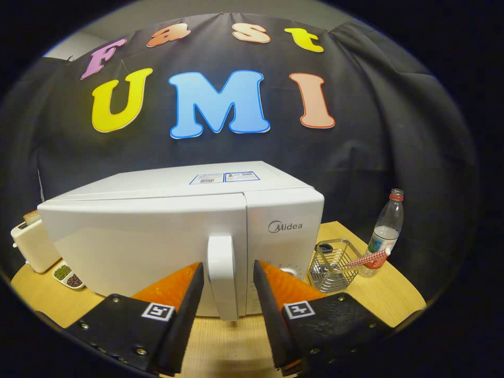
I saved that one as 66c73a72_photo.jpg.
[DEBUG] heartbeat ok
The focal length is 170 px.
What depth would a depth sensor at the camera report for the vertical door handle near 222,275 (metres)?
0.114 m
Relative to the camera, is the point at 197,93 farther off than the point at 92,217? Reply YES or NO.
YES
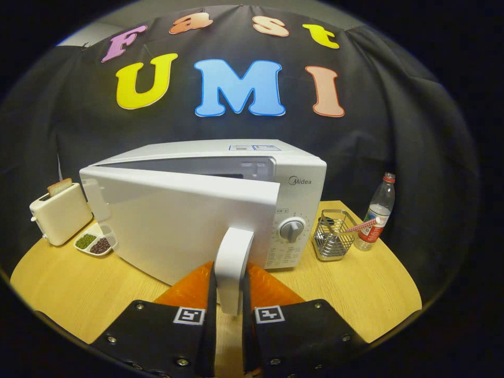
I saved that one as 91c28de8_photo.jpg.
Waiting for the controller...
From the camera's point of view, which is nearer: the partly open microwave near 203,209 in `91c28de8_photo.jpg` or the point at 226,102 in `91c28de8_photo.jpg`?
the partly open microwave near 203,209 in `91c28de8_photo.jpg`
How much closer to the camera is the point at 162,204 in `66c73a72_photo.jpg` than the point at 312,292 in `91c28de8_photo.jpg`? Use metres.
0.115 m
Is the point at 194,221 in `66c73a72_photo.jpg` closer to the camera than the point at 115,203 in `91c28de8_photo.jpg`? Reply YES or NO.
YES
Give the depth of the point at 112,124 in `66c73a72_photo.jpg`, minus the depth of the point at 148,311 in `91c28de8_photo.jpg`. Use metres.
0.397 m
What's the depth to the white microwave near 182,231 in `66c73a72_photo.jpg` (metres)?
0.127 m
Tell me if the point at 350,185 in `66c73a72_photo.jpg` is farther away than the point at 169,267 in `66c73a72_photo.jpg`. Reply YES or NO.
YES
